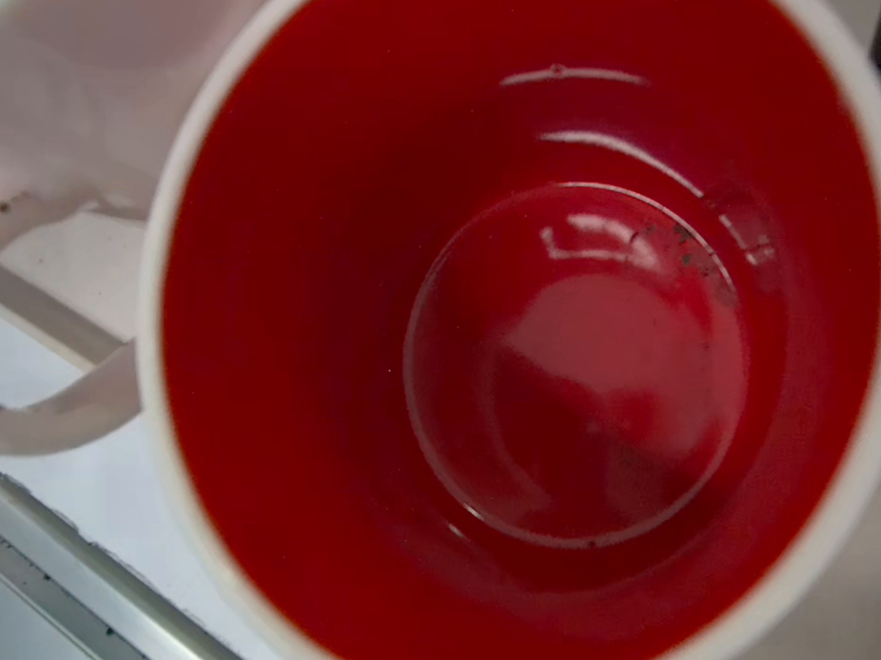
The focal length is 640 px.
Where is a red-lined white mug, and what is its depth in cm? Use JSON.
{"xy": [535, 254], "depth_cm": 13.2}
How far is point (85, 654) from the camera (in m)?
0.169
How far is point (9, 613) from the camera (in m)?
0.176
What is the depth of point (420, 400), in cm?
13.6
